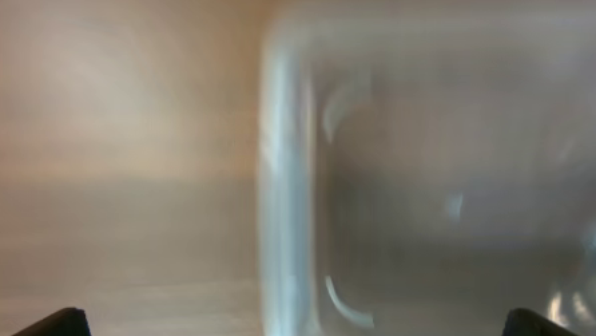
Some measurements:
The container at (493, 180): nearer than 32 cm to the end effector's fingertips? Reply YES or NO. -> YES
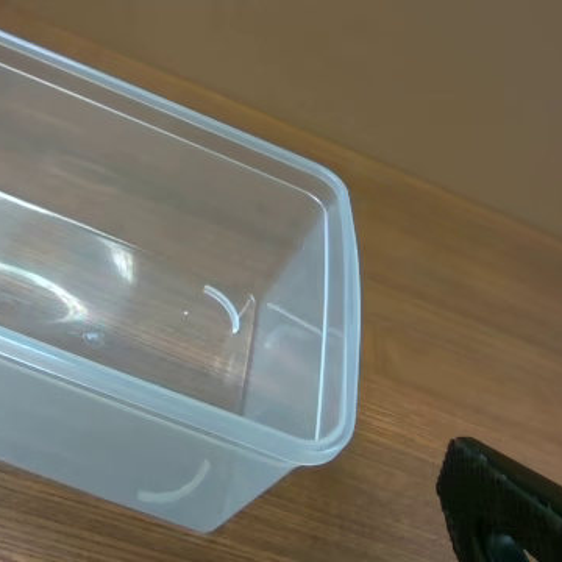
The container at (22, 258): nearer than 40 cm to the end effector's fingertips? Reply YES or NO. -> YES
